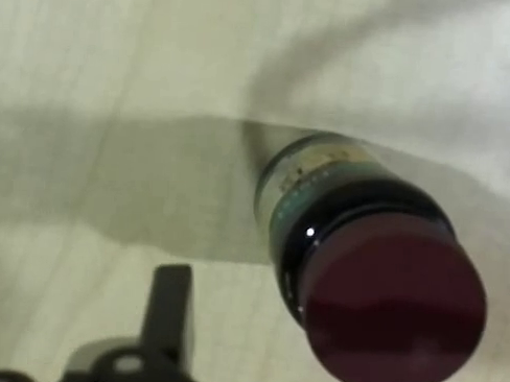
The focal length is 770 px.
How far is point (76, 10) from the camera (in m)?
0.231
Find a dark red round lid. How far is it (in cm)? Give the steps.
Position in the image: (391, 283)
Edges: (307, 332), (478, 275)
Size in the image = sqrt((478 - 307)**2 + (332 - 275)**2) = 180 px
Actual size ~ 4.0 cm
Distance = focal length * actual size / size in the image = 770 * 4.0 / 180 = 17.1 cm
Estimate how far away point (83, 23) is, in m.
0.232
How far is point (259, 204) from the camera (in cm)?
23.9
